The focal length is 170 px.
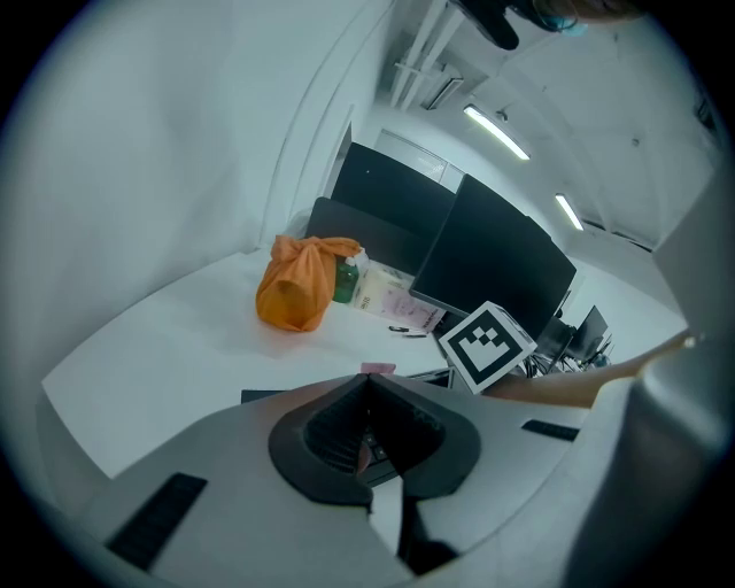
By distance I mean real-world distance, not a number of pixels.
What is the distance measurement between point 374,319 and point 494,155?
3701mm

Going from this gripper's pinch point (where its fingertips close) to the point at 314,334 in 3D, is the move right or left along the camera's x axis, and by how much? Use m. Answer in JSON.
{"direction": "left", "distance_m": 0.113}

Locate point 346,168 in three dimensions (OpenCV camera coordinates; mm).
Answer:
(-64, -407, 495)

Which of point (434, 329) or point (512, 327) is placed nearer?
point (512, 327)

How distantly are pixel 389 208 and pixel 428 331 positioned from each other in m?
0.434

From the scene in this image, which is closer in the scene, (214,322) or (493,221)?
(214,322)

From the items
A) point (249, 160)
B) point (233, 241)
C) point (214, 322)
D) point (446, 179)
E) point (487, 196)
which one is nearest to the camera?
point (214, 322)

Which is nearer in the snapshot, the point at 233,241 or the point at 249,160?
the point at 249,160

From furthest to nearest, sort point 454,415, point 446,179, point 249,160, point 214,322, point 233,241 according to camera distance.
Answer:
point 446,179 > point 233,241 > point 249,160 > point 214,322 > point 454,415

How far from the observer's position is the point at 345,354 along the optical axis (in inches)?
12.83

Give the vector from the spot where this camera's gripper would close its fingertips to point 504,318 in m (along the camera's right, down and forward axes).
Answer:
(0.119, -0.029, 0.023)

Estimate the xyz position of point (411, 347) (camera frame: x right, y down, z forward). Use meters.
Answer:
(0.118, 0.142, 0.430)

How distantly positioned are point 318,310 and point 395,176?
0.505 metres

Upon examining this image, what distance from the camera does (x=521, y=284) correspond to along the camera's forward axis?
397mm

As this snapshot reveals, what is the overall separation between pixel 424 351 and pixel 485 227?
0.346m

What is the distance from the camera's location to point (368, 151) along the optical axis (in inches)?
18.59

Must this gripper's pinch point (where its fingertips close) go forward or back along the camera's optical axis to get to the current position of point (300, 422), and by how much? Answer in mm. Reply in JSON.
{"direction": "back", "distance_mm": 55}

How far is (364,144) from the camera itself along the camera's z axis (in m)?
2.082

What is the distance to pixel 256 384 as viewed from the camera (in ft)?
0.662

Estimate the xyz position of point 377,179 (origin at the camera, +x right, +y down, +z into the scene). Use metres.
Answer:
(0.037, -0.374, 0.516)

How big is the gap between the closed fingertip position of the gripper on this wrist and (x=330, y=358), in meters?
0.215

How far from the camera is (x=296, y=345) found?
11.69 inches

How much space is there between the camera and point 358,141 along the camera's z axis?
2060mm

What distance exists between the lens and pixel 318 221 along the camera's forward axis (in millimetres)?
460

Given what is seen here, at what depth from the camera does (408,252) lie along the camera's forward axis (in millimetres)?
515

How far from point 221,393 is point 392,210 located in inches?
25.01

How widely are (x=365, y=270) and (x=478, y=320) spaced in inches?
13.84
